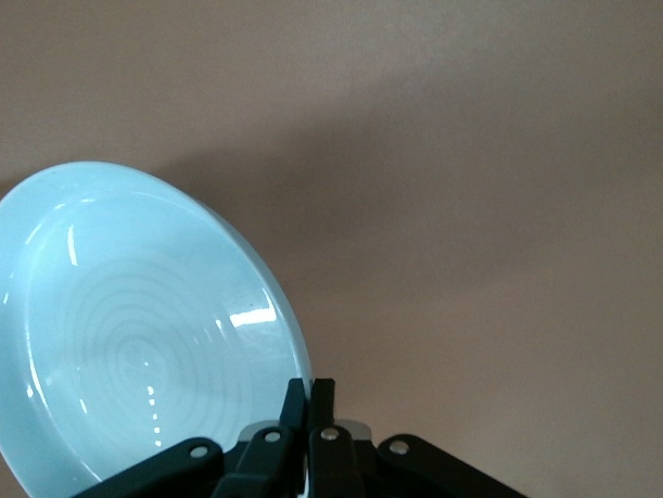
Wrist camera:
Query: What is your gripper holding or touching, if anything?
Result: The rim of a plate
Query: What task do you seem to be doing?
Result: Picking up or moving a dish
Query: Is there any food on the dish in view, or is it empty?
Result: The dish is empty.
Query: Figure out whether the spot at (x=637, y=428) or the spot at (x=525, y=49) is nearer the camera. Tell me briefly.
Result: The spot at (x=525, y=49), I think.
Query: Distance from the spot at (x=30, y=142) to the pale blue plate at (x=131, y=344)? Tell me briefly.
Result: roughly 262 millimeters
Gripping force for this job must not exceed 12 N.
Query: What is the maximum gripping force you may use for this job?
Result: 12 N
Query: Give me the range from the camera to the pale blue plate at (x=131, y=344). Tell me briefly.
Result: 169 millimeters from the camera.
